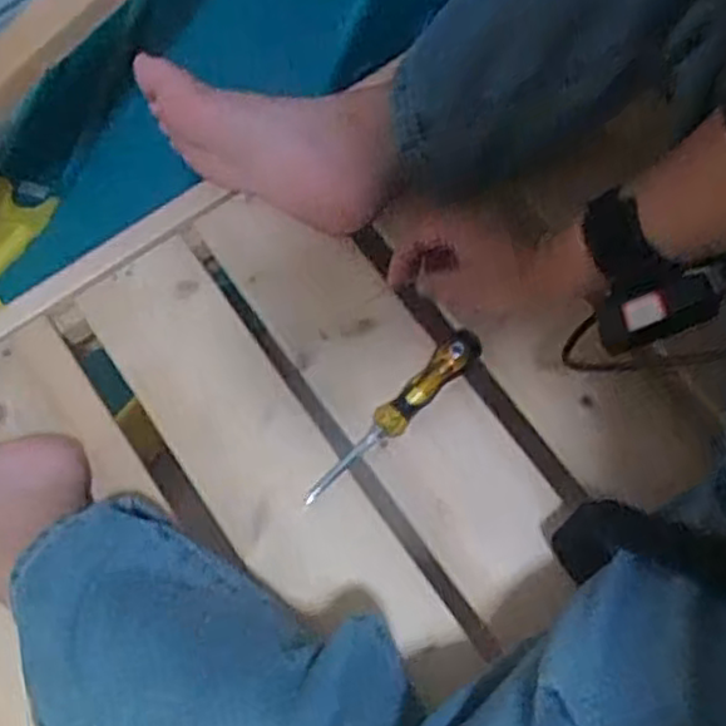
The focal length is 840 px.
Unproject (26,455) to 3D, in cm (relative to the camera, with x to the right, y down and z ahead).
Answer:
(-22.1, 6.2, 55.7)

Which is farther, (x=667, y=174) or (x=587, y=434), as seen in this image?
(x=587, y=434)

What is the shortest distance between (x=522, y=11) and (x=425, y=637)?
0.437 m

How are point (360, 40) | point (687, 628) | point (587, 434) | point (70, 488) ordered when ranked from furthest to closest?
point (360, 40)
point (587, 434)
point (70, 488)
point (687, 628)

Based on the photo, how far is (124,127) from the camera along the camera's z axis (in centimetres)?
100.7

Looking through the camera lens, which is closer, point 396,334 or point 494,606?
point 494,606

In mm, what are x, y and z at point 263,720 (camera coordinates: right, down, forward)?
(-48, 173, 396)

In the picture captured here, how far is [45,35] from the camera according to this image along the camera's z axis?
75.9 centimetres

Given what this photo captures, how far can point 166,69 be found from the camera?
24.98 inches

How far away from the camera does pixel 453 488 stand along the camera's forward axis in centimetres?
59.1

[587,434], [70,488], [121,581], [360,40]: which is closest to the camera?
[121,581]

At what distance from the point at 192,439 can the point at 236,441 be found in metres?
0.033

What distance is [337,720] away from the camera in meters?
0.403

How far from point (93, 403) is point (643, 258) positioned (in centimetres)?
40.3

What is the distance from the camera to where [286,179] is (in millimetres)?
667

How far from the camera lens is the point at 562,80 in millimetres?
580

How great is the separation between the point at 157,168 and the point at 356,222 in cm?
51.0

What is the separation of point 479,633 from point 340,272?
0.936 ft

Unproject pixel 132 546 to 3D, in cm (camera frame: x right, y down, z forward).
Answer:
(-14.3, 11.4, 51.9)

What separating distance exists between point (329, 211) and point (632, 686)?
16.89 inches

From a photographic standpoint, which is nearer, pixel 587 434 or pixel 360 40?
pixel 587 434

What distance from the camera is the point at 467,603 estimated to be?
559 millimetres

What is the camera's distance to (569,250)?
543 millimetres
